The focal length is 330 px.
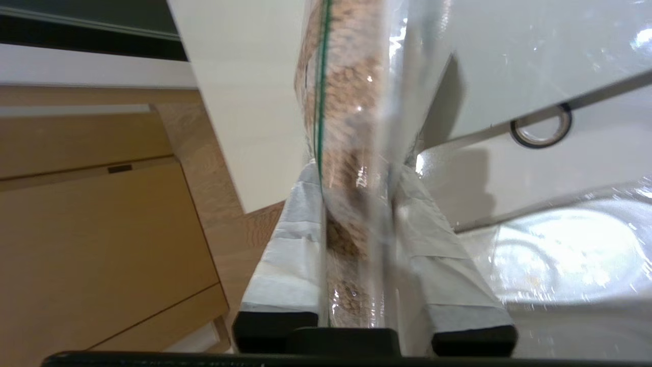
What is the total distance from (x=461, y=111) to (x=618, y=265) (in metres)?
0.290

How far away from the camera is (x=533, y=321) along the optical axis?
42.9cm

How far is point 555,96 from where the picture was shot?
24.4 cm

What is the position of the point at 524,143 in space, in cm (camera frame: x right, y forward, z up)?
(26.5, 44.6, 6.1)

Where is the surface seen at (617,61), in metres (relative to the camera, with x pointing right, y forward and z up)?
(0.194, 0.222, 0.085)

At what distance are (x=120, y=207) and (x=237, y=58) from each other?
1361 millimetres

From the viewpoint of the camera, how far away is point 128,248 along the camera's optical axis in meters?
1.467

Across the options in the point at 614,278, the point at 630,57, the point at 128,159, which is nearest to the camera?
the point at 630,57

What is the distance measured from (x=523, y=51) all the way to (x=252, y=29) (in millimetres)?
299

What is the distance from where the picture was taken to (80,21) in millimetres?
595

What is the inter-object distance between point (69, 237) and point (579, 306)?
163.5 cm

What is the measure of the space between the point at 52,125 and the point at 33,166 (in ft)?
0.645

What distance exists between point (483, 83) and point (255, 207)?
1.037 ft

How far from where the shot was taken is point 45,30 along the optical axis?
549 millimetres

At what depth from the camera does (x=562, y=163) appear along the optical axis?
16.77 inches

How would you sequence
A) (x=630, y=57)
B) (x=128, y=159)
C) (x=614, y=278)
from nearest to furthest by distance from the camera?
(x=630, y=57), (x=614, y=278), (x=128, y=159)

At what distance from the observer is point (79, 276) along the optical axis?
1320 millimetres

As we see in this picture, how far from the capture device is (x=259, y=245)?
59.13 inches

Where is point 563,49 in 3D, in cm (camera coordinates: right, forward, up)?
(16.9, 23.7, 10.0)

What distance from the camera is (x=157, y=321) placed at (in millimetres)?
1503

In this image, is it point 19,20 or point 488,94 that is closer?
point 488,94

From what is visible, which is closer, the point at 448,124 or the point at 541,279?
the point at 448,124

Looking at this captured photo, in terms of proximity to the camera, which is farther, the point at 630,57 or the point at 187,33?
the point at 187,33
